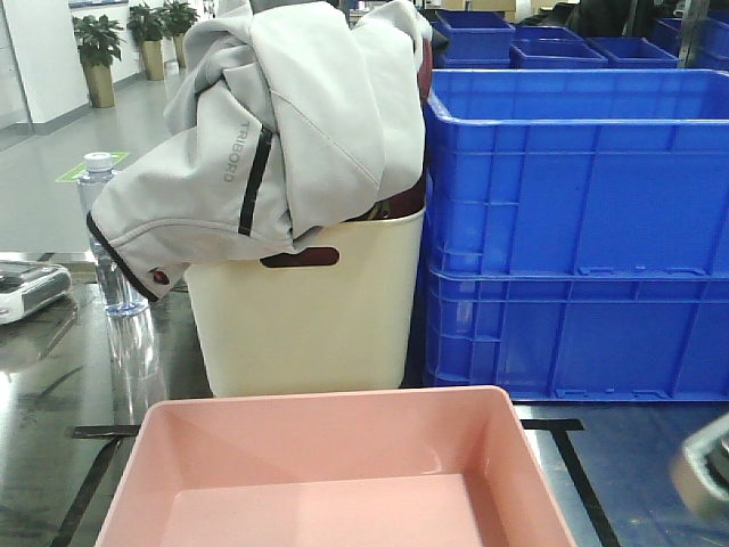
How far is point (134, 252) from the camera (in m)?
0.441
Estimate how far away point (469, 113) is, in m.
0.803
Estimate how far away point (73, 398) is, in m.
0.665
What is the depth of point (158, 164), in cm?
44.0
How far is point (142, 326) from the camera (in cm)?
81.0
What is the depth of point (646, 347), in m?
0.623
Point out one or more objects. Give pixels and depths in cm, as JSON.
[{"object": "grey jacket", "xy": [287, 122], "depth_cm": 41.0}, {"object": "white handheld device", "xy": [25, 291], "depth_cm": 77.8}, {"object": "cream plastic basket", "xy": [349, 324], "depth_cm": 58.6}, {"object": "clear water bottle", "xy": [129, 326], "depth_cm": 81.0}]
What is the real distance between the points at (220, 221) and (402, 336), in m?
0.261
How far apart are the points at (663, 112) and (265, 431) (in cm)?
70.3
